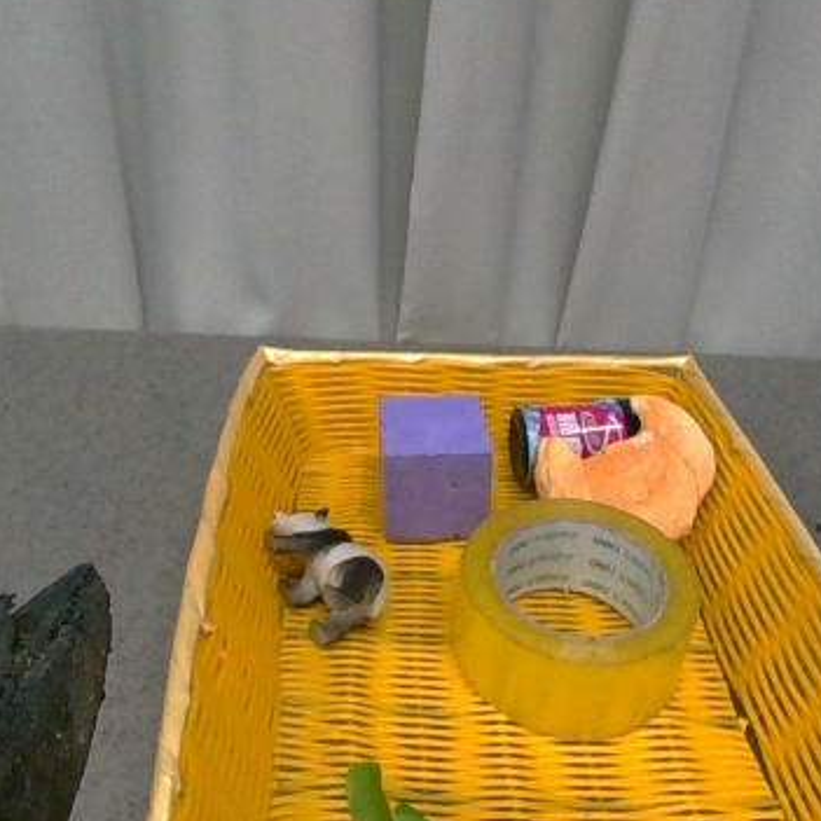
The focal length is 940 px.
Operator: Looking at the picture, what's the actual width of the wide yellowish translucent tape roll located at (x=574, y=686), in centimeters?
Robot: 10 centimeters
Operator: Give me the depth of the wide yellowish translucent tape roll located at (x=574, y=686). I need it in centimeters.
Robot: 40 centimeters
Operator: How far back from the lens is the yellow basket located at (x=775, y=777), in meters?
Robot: 0.40 meters
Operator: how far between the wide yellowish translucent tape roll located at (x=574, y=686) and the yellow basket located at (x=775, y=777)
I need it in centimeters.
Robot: 10 centimeters
